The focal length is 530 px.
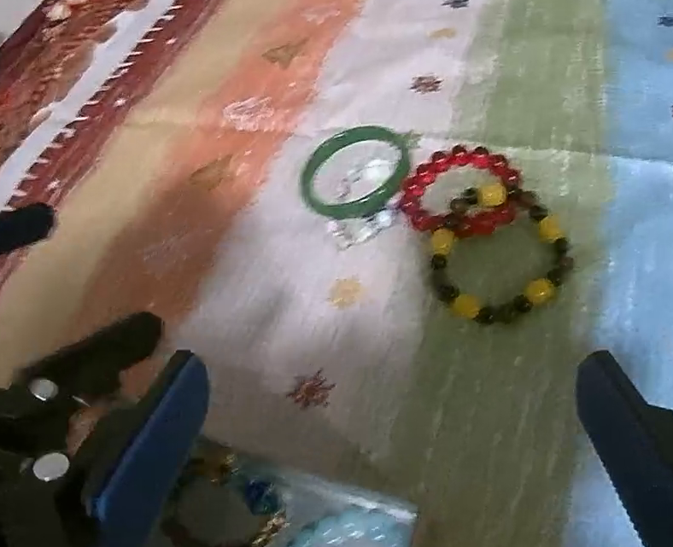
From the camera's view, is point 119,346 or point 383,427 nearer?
point 119,346

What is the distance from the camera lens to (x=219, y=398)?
0.278m

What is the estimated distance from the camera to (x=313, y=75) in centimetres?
40.1

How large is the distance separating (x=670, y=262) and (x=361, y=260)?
17.6 cm

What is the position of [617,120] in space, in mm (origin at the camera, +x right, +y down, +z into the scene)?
(186, -100, 302)

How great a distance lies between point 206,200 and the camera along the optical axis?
358 mm

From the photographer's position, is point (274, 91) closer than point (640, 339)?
No

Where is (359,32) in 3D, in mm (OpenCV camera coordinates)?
(17, -207, 418)

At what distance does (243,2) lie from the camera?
19.64 inches

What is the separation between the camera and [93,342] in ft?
0.478

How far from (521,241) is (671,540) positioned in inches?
9.09

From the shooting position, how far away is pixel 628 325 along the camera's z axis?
0.237 meters

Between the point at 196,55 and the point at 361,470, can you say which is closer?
the point at 361,470

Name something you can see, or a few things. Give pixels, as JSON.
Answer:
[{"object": "green bangle", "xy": [355, 180]}, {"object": "multicoloured bead bracelet", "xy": [225, 515]}, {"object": "yellow-and-dark bead bracelet", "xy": [499, 268]}, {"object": "red bead bracelet", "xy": [456, 191]}]

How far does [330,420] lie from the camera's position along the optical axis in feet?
0.846

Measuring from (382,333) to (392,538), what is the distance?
10.7cm

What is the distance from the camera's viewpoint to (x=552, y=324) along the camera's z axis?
0.824 feet

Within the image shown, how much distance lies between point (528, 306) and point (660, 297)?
7.4cm
